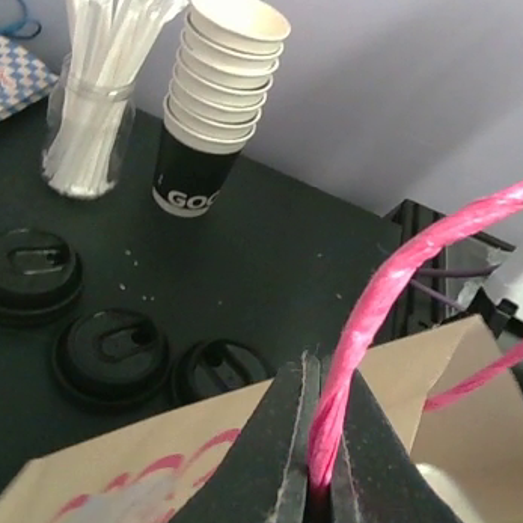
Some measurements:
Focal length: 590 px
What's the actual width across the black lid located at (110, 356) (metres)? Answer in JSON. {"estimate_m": 0.081}
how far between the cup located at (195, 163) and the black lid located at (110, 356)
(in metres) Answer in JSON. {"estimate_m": 0.192}
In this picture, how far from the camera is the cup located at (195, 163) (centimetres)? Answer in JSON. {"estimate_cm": 55.1}
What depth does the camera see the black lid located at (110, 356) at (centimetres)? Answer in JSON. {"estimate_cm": 43.4}
